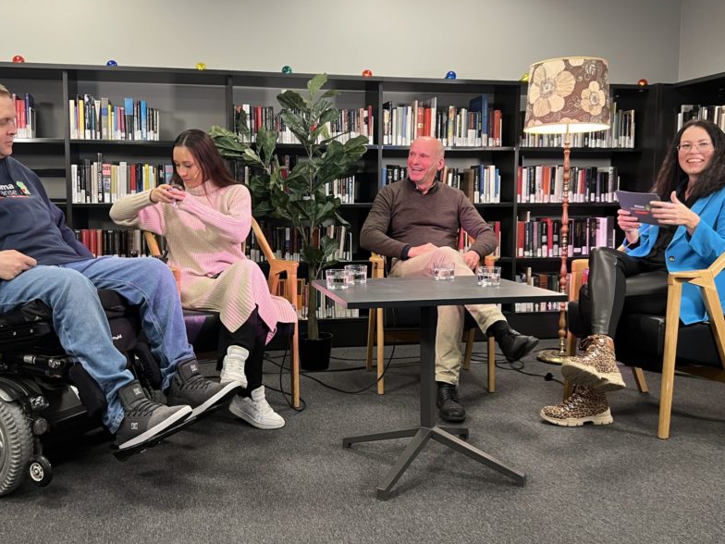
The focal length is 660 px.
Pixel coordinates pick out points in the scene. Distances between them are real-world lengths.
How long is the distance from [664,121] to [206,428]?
3.69 m

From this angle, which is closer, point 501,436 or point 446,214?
point 501,436

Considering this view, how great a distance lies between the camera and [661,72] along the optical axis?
4.99 meters

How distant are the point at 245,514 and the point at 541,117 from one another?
93.8 inches

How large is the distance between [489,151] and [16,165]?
305cm

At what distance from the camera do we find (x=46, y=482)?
1859mm

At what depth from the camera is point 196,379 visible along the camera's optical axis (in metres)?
2.14

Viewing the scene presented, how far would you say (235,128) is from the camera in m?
3.93

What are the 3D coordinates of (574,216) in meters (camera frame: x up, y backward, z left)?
(0.41, -4.90, -1.56)

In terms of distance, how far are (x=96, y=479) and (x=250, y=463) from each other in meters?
0.48

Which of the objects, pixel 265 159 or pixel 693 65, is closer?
pixel 265 159

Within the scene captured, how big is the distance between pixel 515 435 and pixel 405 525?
0.88 metres

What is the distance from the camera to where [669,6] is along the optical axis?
496cm

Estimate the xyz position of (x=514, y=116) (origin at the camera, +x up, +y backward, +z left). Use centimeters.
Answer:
(103, -438, -100)

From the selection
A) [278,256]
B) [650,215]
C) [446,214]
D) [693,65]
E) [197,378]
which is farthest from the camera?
[693,65]

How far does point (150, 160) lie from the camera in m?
4.18

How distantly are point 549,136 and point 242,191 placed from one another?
247cm

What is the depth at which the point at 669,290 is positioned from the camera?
2456mm

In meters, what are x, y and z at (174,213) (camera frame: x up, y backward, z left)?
(0.26, -2.90, 0.84)

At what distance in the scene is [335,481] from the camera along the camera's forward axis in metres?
2.07

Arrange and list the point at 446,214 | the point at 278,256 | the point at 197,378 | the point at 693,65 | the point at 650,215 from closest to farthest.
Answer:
the point at 197,378, the point at 650,215, the point at 446,214, the point at 278,256, the point at 693,65

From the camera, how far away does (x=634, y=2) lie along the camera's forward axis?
4.91 metres

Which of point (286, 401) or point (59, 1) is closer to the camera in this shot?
point (286, 401)
